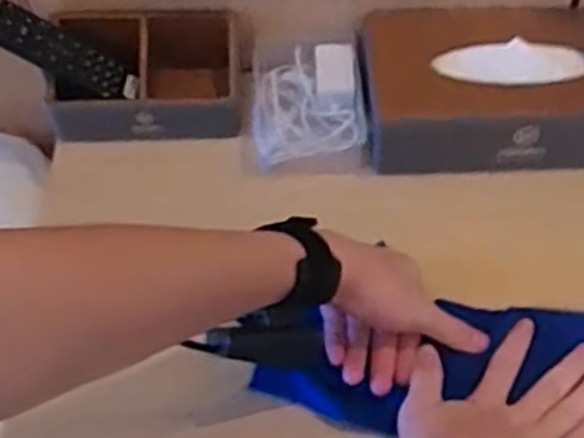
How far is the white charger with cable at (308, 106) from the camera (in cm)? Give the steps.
Edge pixels: (308, 43), (308, 161)
Real span ≈ 10.0 cm
Span in pixels = 161 − 43 = 118 px
Focal length ≈ 840 px
Distance = focal length × real span / span in pixels = 840 × 10.0 / 118 = 71.2 cm
